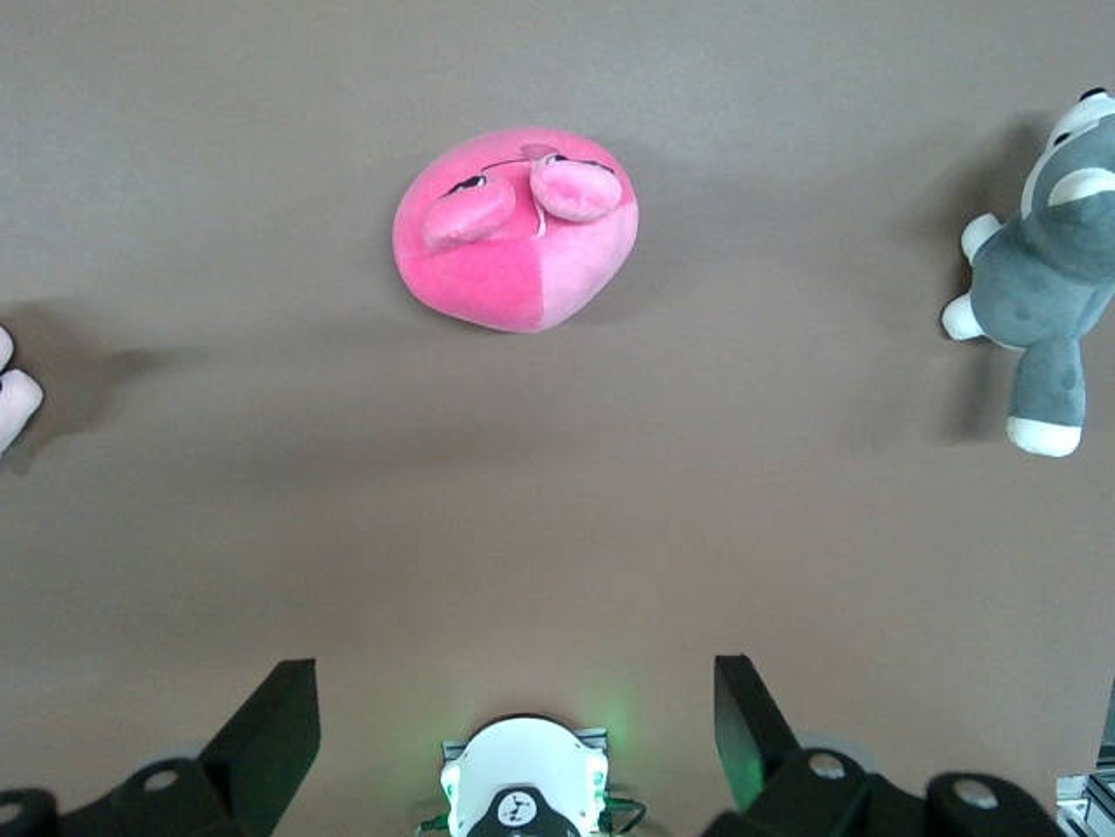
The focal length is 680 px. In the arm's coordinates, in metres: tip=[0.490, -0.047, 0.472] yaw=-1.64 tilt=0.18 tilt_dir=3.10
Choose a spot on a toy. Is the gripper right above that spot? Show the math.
Toy: at (516, 225)
Where the gripper would land: (541, 333)
Error right in the picture ≈ -0.013 m
Error up in the picture ≈ 0.098 m
Picture right, in the arm's axes = (cos(yaw), sin(yaw)) = (cos(-1.64), sin(-1.64)) = (-0.069, -0.998)
Picture up, in the arm's axes = (-sin(yaw), cos(yaw)) = (0.998, -0.069)
Move = error right * picture right + error up * picture up = -0.013 * (-0.069, -0.998) + 0.098 * (0.998, -0.069) = (0.099, 0.006) m
Target = tip + move = (0.490, -0.047) + (0.099, 0.006) = (0.589, -0.041) m
Distance to move = sqrt(0.099^2 + 0.006^2) = 0.099 m
Lined up (within 0.02 m)? 0.099 >= 0.02, so no
